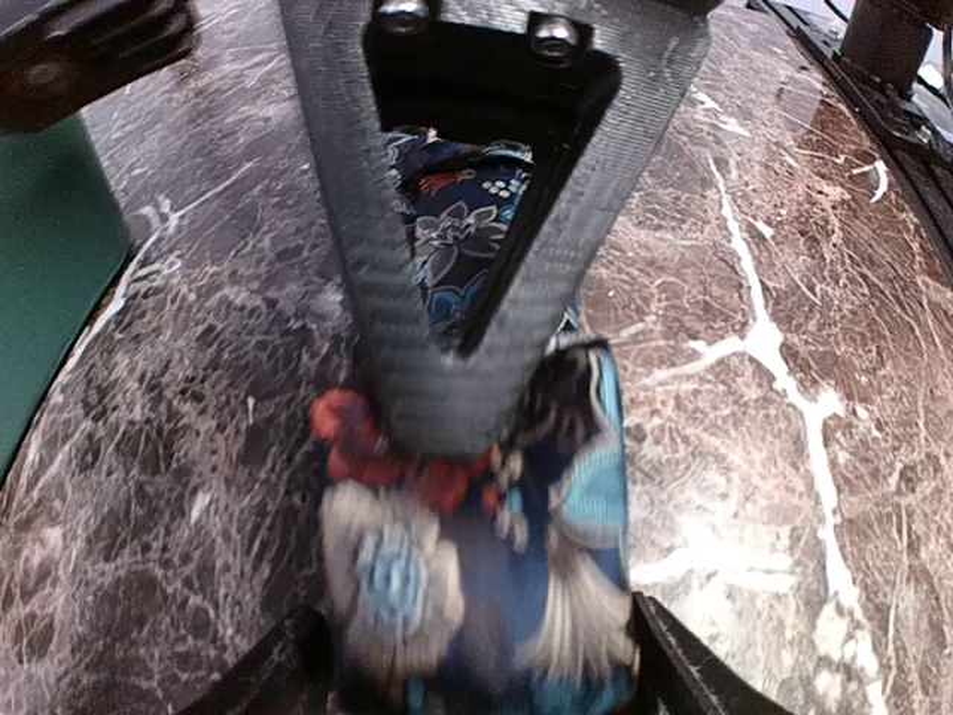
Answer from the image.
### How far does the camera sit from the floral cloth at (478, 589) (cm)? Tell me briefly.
Maybe 5.9 cm.

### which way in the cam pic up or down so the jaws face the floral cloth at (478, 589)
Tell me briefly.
I'd say up.

